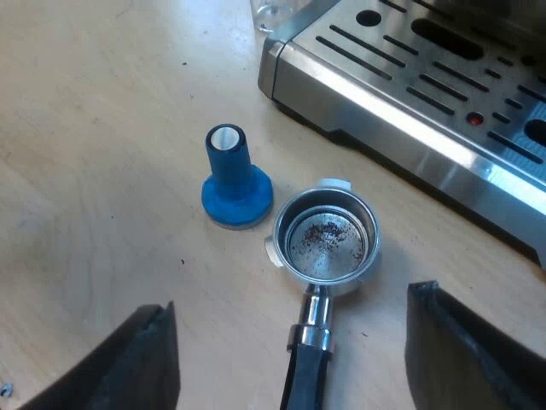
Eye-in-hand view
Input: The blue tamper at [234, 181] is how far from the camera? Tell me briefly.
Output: Close to 34.0 cm.
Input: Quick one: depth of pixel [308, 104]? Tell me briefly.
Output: About 38.5 cm from the camera.
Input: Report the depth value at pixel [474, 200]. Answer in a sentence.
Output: Its depth is about 33.0 cm.
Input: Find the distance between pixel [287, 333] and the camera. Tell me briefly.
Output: Approximately 32.6 cm.
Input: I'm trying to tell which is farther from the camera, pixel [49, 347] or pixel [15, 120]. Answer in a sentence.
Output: Pixel [15, 120], it's more distant.
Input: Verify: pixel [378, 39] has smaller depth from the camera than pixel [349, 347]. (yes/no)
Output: no
